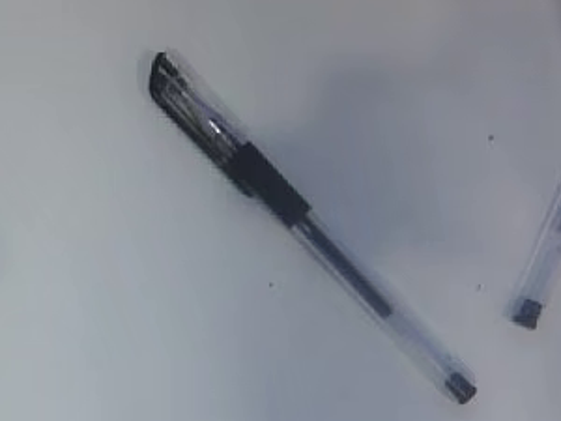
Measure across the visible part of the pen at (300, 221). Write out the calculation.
Actual size ~ 15.2 cm
Opposite edges: (153, 64), (469, 401)
Size in the image = sqrt((469 - 153)**2 + (401 - 64)**2) = 462 px
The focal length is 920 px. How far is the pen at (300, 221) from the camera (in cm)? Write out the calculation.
Depth = focal length * actual size / size in the image = 920 * 15.2 / 462 = 30.3 cm
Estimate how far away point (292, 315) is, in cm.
30.6
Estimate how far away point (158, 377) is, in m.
0.297
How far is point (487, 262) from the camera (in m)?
0.320
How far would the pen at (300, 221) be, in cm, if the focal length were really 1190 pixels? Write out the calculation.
Depth = focal length * actual size / size in the image = 1190 * 15.2 / 462 = 39.2 cm
